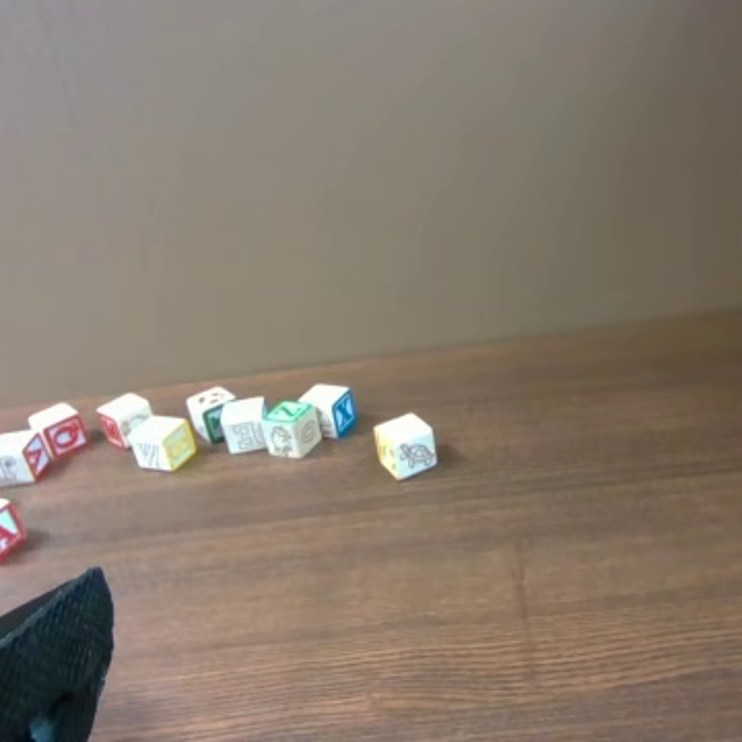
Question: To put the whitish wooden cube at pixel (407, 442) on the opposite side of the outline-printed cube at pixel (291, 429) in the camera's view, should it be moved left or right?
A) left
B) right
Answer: A

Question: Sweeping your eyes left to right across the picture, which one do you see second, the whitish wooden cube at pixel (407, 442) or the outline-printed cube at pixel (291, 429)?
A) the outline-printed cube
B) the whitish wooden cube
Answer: B

